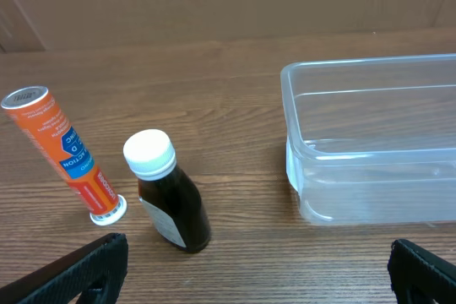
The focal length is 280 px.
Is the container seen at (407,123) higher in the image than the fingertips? Yes.
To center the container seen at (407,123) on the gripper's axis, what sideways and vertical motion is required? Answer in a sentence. To center the container seen at (407,123) on the tool axis, the gripper moves 176 mm right and 38 mm down.
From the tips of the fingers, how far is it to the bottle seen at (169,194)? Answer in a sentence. The distance from the fingertips to the bottle seen at (169,194) is 111 mm.
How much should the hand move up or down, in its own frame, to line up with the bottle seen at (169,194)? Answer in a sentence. For the arm to point straight at the bottle seen at (169,194), its up/down shift in the tool frame is 37 mm down.
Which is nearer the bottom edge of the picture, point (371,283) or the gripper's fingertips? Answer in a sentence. Point (371,283) is closer to the bottom edge than the gripper's fingertips.
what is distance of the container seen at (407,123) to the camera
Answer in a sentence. The distance between the lens and the container seen at (407,123) is 321 mm.
